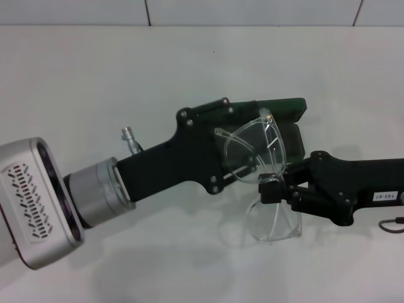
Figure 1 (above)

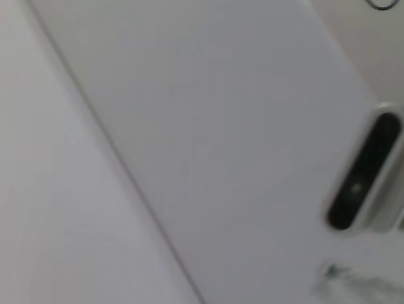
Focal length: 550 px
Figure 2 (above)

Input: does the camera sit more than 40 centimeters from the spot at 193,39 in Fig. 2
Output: yes
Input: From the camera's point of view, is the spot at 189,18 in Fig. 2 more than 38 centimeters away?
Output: yes
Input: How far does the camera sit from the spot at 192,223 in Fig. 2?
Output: 84.5 centimeters
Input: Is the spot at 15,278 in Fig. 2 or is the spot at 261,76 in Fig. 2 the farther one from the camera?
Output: the spot at 261,76 in Fig. 2
